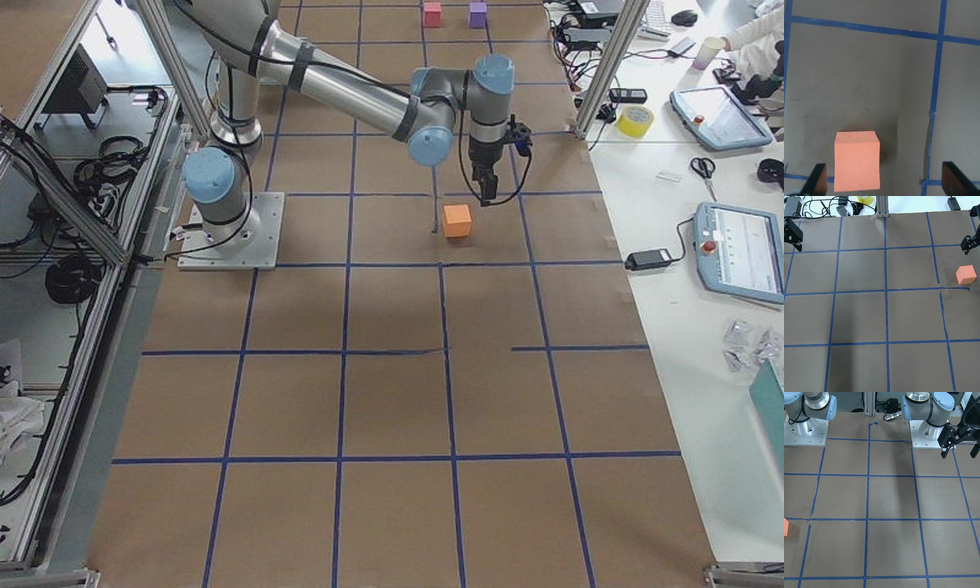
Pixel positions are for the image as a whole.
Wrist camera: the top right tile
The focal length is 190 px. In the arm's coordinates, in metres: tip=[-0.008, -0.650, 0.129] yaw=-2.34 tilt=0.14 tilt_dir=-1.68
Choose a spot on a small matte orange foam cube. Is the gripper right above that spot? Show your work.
Small matte orange foam cube: at (857, 161)
Going straight down, the gripper lands at: (871, 142)
Offset right in the image ≈ -0.019 m
Offset up in the image ≈ -0.024 m
Image right, in the arm's axes = (cos(yaw), sin(yaw)) = (cos(-2.34), sin(-2.34)) = (-0.696, -0.718)
Image up, in the arm's axes = (-sin(yaw), cos(yaw)) = (0.718, -0.696)
Move = offset right · image right + offset up · image up = -0.019 · (-0.696, -0.718) + (-0.024) · (0.718, -0.696) = (-0.004, 0.030) m
New position = tip + move = (-0.008, -0.650) + (-0.004, 0.030) = (-0.012, -0.620) m
Length of the move = √((-0.004)² + 0.030²) = 0.030 m
Lined up (within 0.02 m)? 0.030 ≥ 0.02, so no
